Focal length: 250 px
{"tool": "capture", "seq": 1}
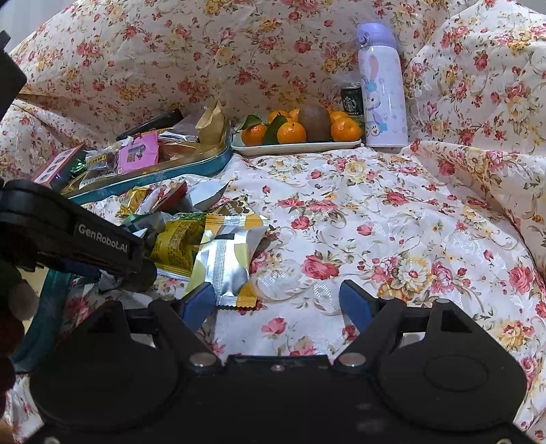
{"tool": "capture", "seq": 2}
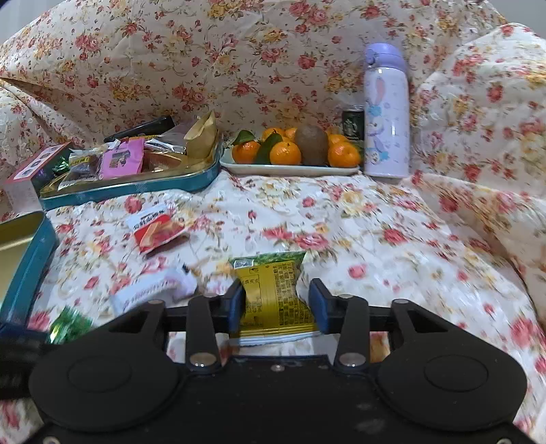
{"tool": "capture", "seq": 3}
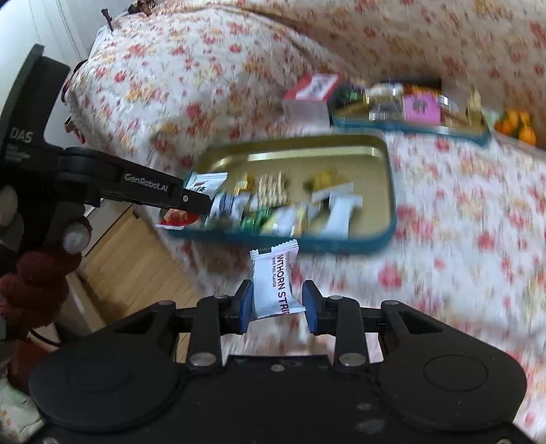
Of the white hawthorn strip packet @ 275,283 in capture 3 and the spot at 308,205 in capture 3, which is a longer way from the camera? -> It's the spot at 308,205 in capture 3.
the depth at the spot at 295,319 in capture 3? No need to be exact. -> About 23 centimeters from the camera.
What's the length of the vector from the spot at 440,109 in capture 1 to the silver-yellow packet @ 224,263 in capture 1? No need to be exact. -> It comes to 34 centimeters.
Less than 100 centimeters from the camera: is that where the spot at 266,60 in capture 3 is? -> yes
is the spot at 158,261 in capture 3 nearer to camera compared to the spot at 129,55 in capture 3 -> no
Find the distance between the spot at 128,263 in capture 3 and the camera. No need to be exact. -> I'd estimate 125 centimeters.
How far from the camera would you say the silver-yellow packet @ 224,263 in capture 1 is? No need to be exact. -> It's about 17 centimeters away.
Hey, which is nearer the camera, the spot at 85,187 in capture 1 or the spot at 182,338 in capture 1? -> The spot at 182,338 in capture 1, it seems.
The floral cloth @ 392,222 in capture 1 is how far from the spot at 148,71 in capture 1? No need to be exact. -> The distance is about 45 centimeters.
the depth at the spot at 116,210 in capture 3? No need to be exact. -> I'd say 163 centimeters.
